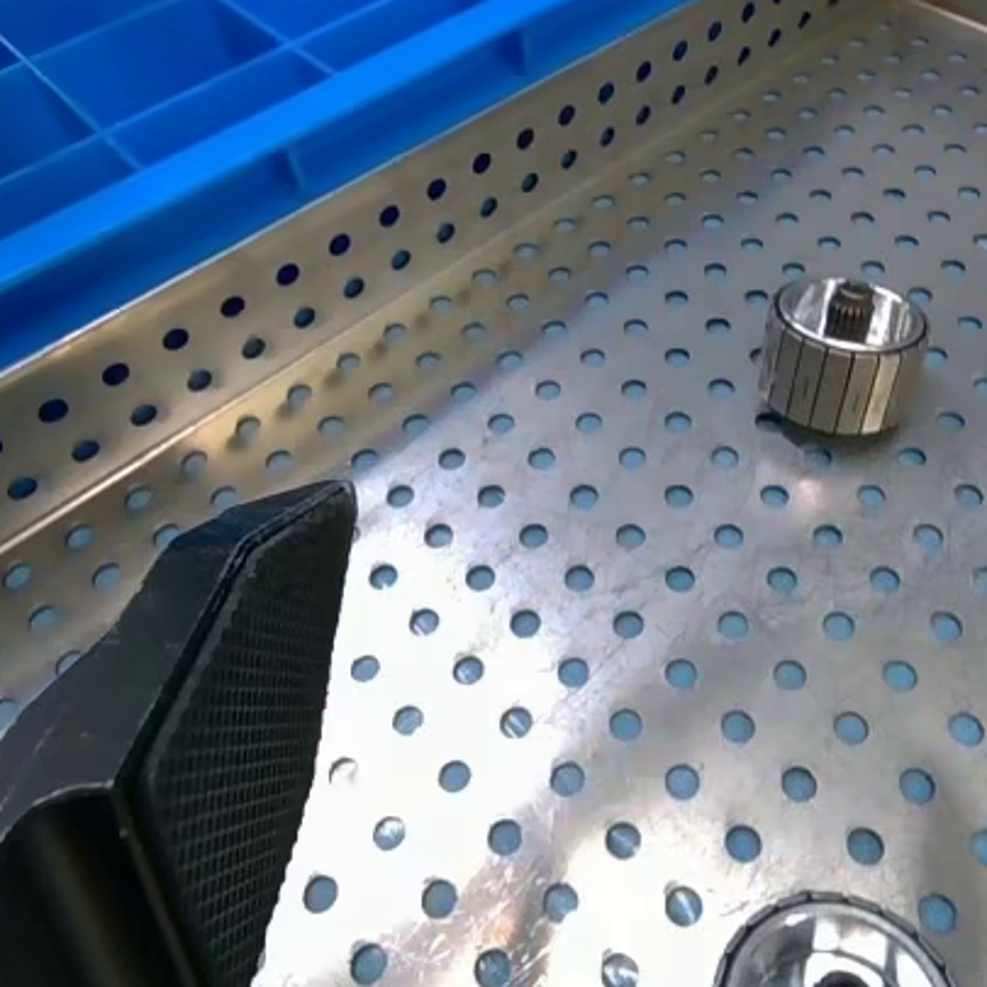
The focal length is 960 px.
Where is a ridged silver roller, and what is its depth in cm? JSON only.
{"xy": [844, 339], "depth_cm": 21.4}
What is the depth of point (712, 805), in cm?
17.7
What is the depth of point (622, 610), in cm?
20.4
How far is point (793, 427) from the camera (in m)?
0.230
